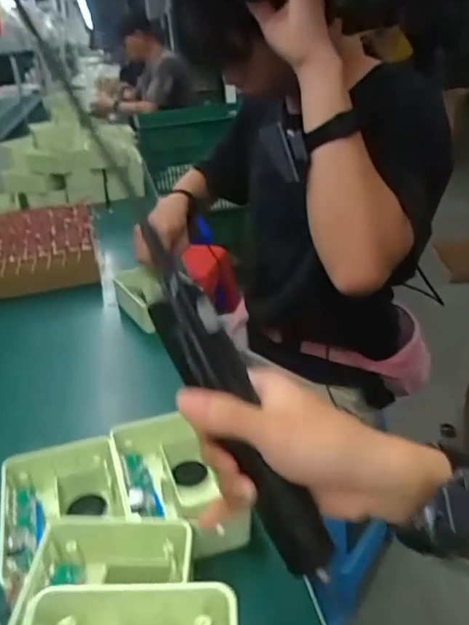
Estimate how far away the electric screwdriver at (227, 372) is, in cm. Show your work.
Opposite edges: (143, 229), (327, 563)
Real size parallel to the image plane ≈ 23.8 cm
Size in pixels = sqrt((327 - 143)^2 + (563 - 229)^2) = 381 px
Focal length ≈ 530 px
Distance from the camera = focal length * real size / size in pixels = 530 * 23.8 / 381 = 33.1 cm
